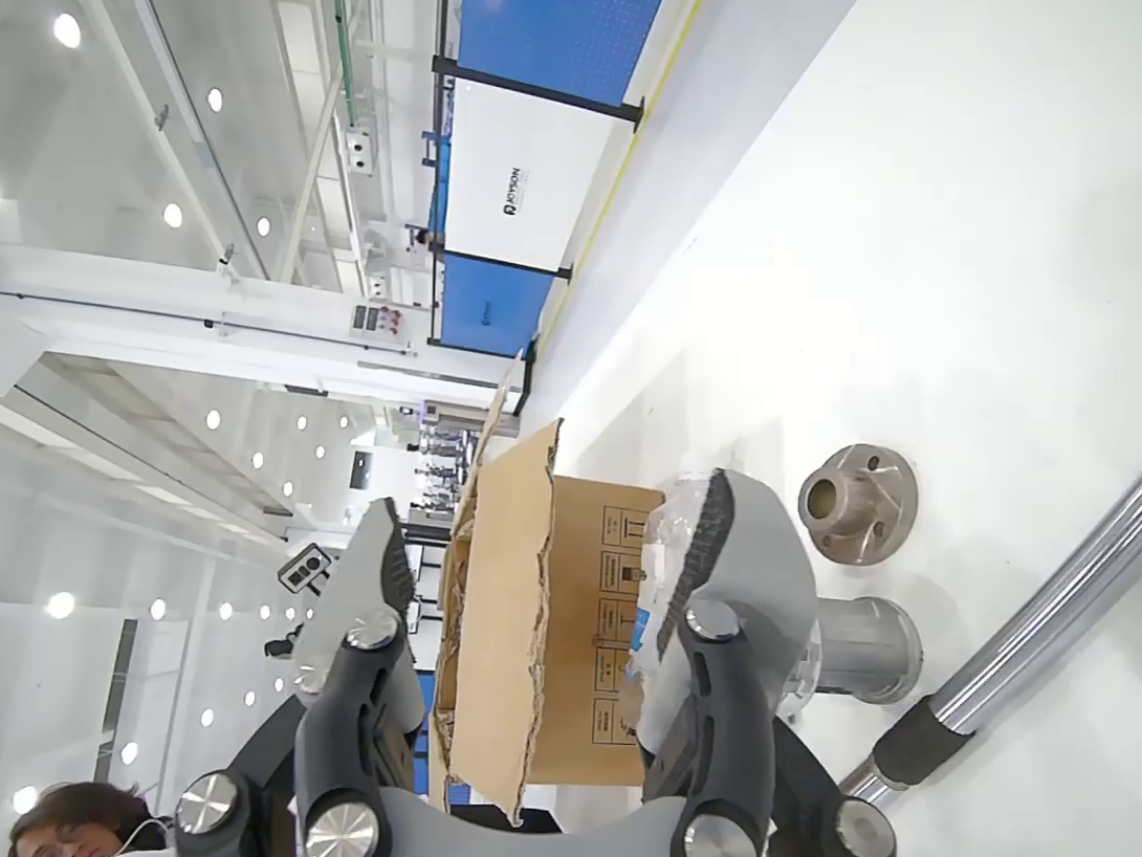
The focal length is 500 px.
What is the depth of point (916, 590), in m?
0.19
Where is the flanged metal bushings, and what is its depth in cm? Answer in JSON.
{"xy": [853, 505], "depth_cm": 20.5}
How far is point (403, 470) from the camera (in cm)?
594.4
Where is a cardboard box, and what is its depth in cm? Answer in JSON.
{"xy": [498, 616], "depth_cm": 33.1}
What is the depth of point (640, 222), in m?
2.50
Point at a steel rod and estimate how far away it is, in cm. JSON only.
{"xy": [1057, 583], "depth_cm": 13.8}
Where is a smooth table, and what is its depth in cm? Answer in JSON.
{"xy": [1002, 279], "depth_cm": 16.8}
